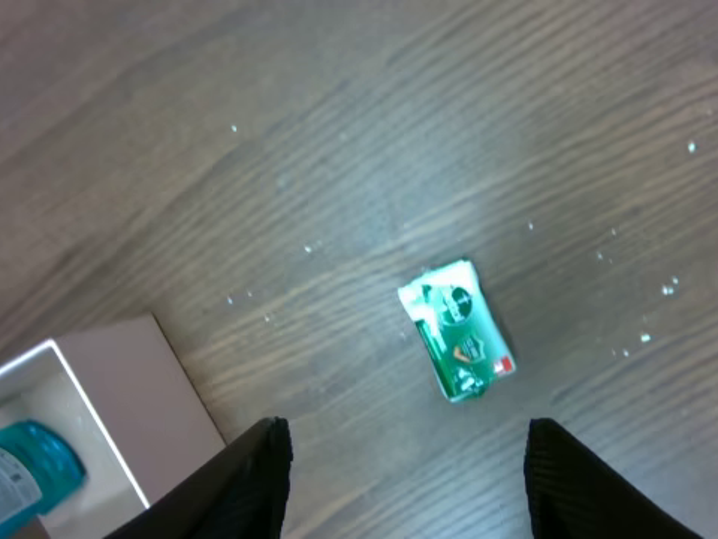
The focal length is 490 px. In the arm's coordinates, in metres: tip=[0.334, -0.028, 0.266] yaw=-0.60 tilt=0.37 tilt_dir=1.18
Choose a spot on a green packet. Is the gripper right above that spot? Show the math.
Green packet: pixel (442, 298)
Going straight down, the gripper lands at: (429, 295)
Offset right in the image ~ 0.008 m
Offset up in the image ~ -0.002 m
Image right, in the arm's axes = (cos(yaw), sin(yaw)) = (cos(-0.60), sin(-0.60)) = (0.825, -0.565)
Image up, in the arm's axes = (-sin(yaw), cos(yaw)) = (0.565, 0.825)
Move = offset right * image right + offset up * image up = 0.008 * (0.825, -0.565) + (-0.002) * (0.565, 0.825) = (0.005, -0.006) m
New position = tip + move = (0.334, -0.028) + (0.005, -0.006) = (0.339, -0.034) m
Length of the move = sqrt(0.005**2 + (-0.006)**2) = 0.008 m
Lined up (within 0.02 m)? 0.008 < 0.02, so yes
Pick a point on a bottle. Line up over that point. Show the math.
Bottle: pixel (0, 485)
Going straight down, the gripper lands at: (429, 295)
Offset right in the image ~ -0.297 m
Offset up in the image ~ -0.136 m
Image right, in the arm's axes = (cos(yaw), sin(yaw)) = (cos(-0.60), sin(-0.60)) = (0.825, -0.565)
Image up, in the arm's axes = (-sin(yaw), cos(yaw)) = (0.565, 0.825)
Move = offset right * image right + offset up * image up = -0.297 * (0.825, -0.565) + (-0.136) * (0.565, 0.825) = (-0.322, 0.056) m
New position = tip + move = (0.334, -0.028) + (-0.322, 0.056) = (0.012, 0.028) m
Length of the move = sqrt((-0.322)**2 + 0.056**2) = 0.327 m
Lined up already (within 0.02 m)? 0.327 >= 0.02, so no
